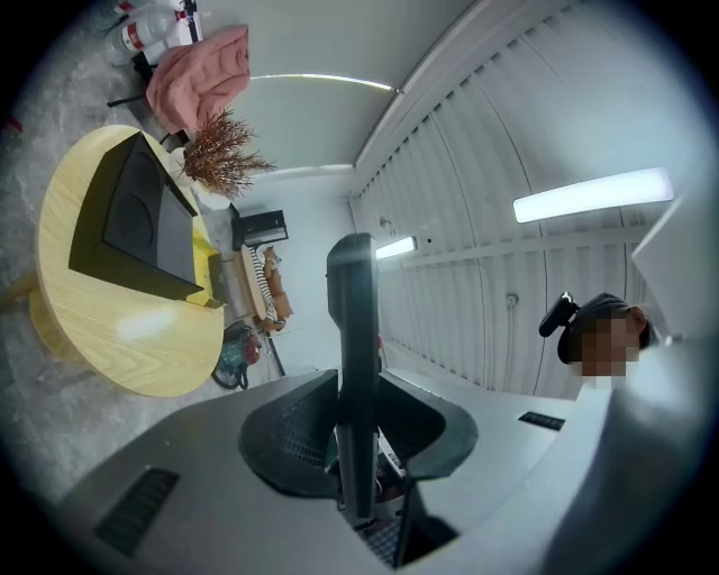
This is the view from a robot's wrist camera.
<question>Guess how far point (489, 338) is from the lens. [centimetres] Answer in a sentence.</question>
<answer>The camera is separated from point (489, 338) by 173.0 cm.</answer>
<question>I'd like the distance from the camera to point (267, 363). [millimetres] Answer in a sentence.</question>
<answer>From the lens, point (267, 363) is about 2917 mm away.</answer>
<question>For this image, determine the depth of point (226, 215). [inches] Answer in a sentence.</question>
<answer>Along the camera's viewing axis, point (226, 215) is 97.2 in out.</answer>
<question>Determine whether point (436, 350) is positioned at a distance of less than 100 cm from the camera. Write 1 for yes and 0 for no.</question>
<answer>0</answer>
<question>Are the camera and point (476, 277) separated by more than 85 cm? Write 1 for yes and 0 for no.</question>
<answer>1</answer>
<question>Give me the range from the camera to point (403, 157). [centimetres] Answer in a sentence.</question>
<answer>Along the camera's viewing axis, point (403, 157) is 224.4 cm out.</answer>
